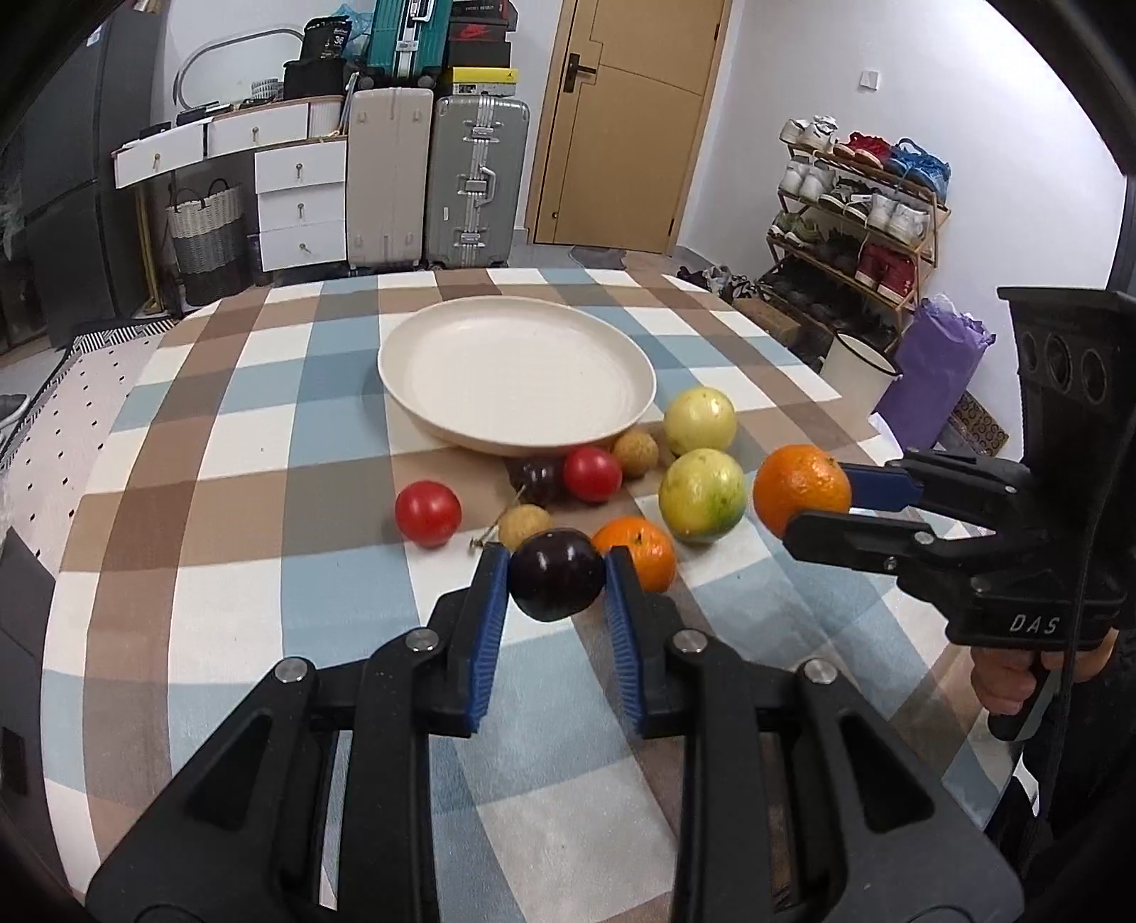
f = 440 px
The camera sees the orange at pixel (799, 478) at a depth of 13.6 centimeters.
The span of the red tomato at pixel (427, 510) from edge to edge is 3.2 centimeters.
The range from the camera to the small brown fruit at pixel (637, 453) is 25.6 centimeters.
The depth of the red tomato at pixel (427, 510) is 19.8 centimeters.
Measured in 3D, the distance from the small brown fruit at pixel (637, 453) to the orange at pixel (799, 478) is 12.6 centimeters.
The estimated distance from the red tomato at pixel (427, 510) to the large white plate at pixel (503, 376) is 15.7 centimeters.
